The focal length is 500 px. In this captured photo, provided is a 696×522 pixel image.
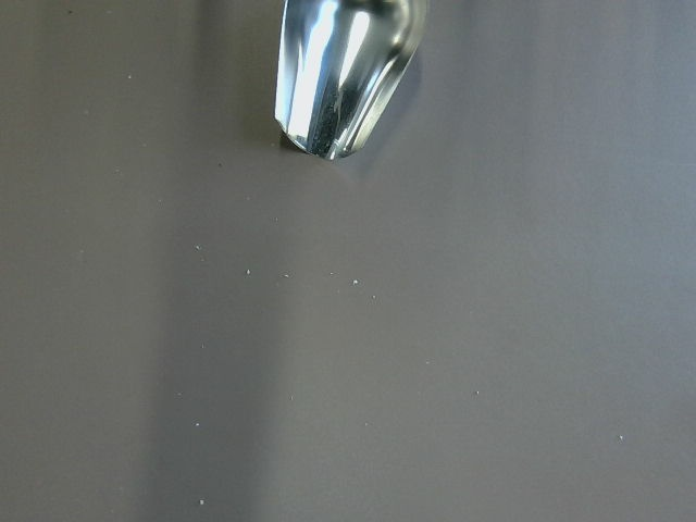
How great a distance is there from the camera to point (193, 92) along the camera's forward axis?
379 millimetres

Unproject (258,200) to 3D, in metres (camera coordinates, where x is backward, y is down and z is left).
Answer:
(-0.376, -0.044, 0.068)

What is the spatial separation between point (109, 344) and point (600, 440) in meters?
0.370

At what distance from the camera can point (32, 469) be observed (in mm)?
378

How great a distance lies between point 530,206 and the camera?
1.209 ft

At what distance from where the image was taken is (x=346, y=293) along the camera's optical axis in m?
0.373

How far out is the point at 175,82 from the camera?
0.380 m

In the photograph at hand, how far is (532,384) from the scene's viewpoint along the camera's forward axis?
36.7 cm

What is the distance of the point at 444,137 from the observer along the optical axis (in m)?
0.372

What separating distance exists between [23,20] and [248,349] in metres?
0.307

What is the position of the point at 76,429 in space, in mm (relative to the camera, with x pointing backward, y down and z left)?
(-378, 128, 205)

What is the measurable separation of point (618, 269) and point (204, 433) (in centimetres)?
32.7

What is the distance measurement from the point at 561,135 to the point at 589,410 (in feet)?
0.662

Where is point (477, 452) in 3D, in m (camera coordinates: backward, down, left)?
(-0.367, 0.141, -0.094)

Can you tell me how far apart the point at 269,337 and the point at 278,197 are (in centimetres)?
10.5

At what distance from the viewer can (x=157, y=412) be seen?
0.376m

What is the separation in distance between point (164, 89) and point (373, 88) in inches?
6.26

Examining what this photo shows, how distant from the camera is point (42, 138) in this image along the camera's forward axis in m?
0.383
